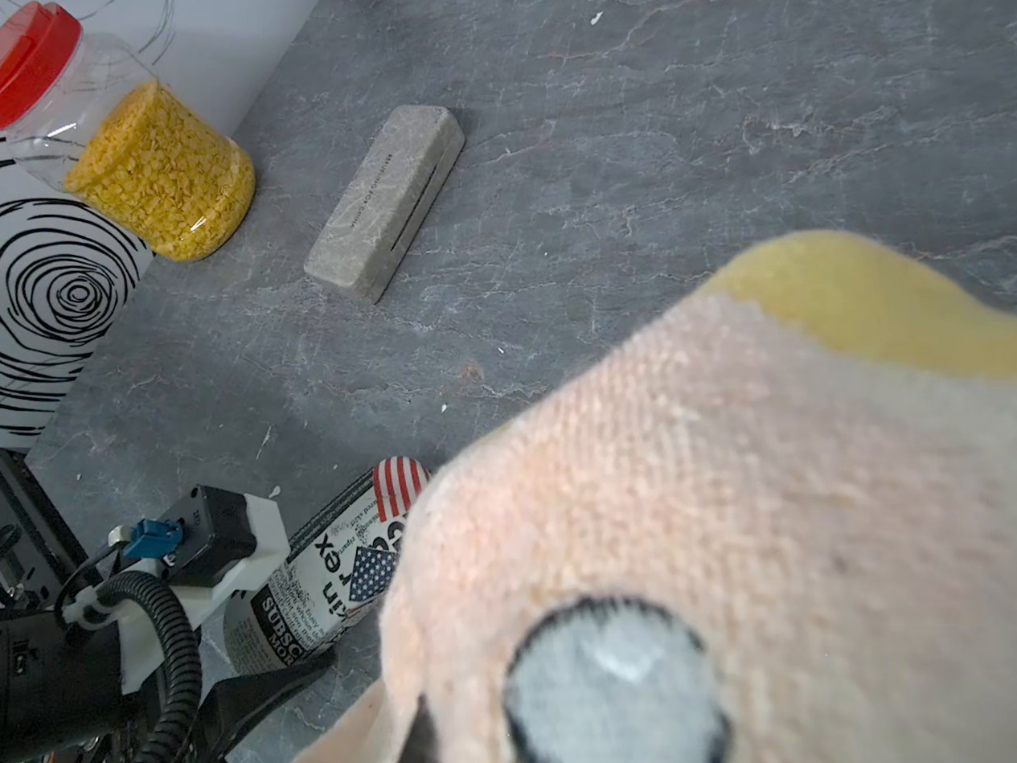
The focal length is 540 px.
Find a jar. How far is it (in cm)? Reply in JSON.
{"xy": [96, 128], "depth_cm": 46.2}
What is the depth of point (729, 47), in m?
0.374
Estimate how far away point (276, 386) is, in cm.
44.9
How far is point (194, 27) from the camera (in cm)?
65.2
